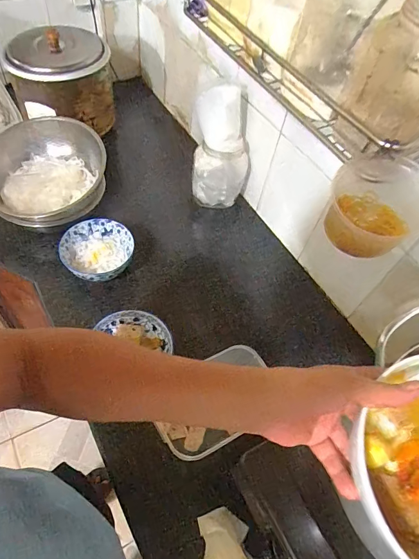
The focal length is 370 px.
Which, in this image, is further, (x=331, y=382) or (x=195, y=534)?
(x=195, y=534)

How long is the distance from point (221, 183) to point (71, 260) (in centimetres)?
45.0

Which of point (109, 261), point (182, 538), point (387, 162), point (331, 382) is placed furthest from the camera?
point (109, 261)

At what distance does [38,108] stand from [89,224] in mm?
403

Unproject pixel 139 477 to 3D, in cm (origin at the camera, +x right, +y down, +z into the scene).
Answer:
(-13.6, 37.8, 65.5)

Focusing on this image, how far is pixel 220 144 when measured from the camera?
962mm

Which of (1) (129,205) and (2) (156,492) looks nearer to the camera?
(2) (156,492)

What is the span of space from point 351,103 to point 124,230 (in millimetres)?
559

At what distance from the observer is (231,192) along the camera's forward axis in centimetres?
107.4

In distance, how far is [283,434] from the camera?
1.098 feet

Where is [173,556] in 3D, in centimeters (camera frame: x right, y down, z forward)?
(-6.4, 48.2, 58.9)

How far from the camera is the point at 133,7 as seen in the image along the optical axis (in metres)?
1.168

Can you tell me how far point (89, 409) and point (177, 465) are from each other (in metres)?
0.408

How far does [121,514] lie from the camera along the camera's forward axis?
112.7cm

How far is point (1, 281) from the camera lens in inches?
40.02

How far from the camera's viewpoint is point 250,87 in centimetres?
94.2

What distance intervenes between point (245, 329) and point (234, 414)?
2.005 feet

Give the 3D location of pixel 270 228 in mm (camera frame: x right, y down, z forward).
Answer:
(159, -129, 1055)

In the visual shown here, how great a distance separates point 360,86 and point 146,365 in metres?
0.476

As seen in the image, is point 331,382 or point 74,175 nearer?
point 331,382

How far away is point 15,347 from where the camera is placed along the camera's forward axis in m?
0.317

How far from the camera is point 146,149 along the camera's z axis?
1.291 metres

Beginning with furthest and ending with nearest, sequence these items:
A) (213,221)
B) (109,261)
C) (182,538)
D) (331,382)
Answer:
1. (213,221)
2. (109,261)
3. (182,538)
4. (331,382)
